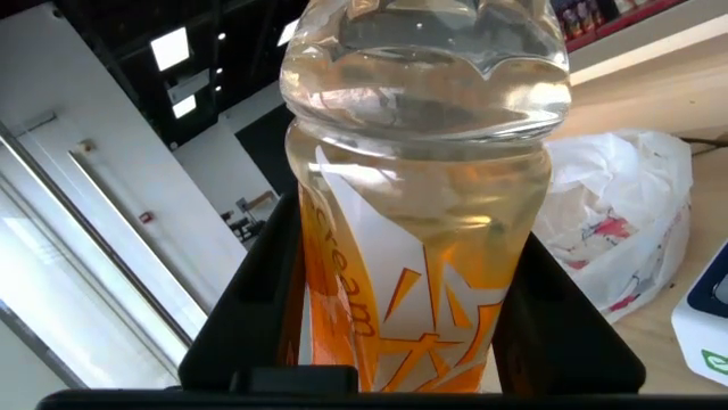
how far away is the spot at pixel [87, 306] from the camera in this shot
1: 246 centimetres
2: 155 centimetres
1: 246 centimetres
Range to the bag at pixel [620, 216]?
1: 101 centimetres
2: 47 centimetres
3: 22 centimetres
2: 47 centimetres
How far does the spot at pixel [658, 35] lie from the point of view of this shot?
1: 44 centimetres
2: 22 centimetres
1: 44 centimetres
